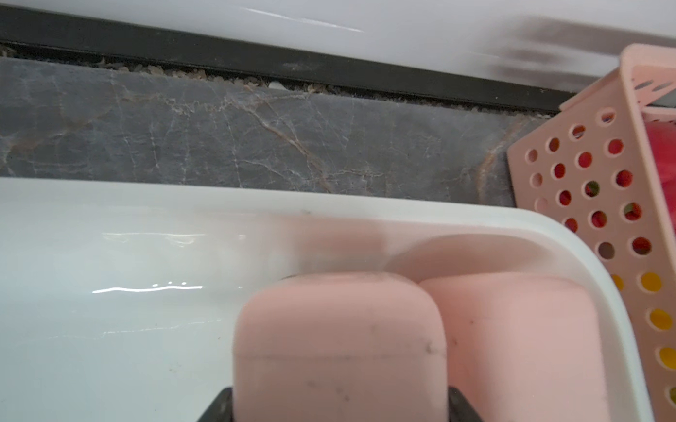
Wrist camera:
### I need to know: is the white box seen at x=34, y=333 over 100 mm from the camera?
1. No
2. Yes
2

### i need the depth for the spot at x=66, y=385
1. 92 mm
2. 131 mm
2

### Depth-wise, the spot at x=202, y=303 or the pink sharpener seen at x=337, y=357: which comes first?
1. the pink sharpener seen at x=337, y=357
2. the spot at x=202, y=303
1

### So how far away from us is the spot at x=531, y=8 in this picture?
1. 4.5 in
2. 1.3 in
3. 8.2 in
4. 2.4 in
3

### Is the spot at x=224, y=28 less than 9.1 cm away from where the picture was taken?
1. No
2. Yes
1

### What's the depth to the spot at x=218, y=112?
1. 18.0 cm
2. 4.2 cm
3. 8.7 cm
1

